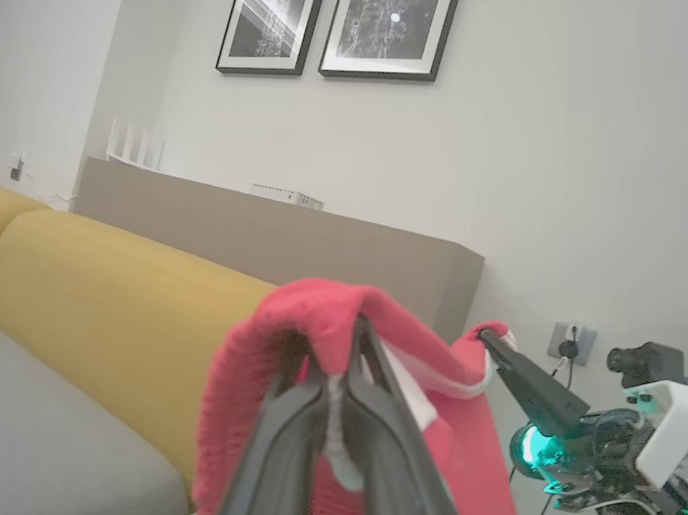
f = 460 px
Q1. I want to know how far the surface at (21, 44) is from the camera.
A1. ~186.9 cm.

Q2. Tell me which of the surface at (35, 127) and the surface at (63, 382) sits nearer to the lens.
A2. The surface at (63, 382).

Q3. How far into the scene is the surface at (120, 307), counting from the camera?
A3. ~97.7 cm.

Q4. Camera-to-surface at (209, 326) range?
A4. ~86.0 cm.

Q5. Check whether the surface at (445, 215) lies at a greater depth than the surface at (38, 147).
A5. No.

